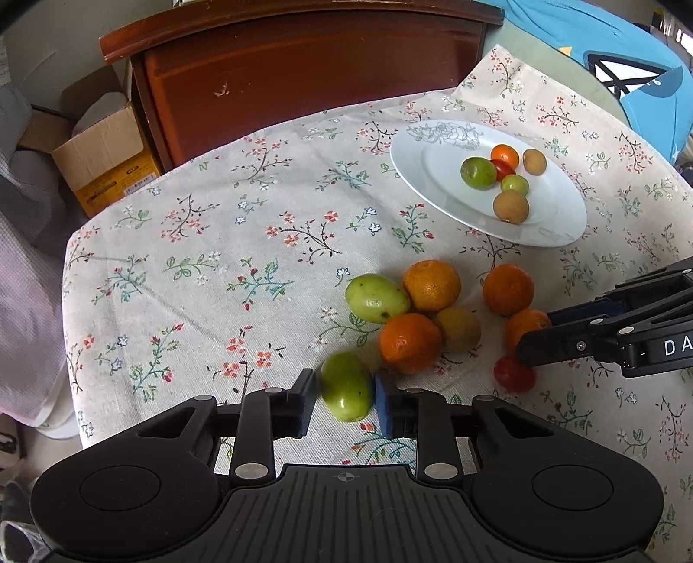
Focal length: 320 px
Euclidean distance the red tomato near (514, 375) to the table near (195, 282) ... 8.2 inches
estimated depth of the surface at (112, 463) ... 2.0 inches
less depth (the table near (195, 282) vs the red tomato near (514, 375)) ... the red tomato
the green fruit near (347, 386) distance to camera ... 5.6 inches
sensor-to-surface at (254, 398) distance ... 3.9 inches
the green fruit near (347, 386) / the surface at (254, 398) distance ... 2.1 inches
farthest of the surface at (371, 293) and the surface at (307, 438) ... the surface at (371, 293)
the surface at (298, 383) z-depth ... 5.3 inches
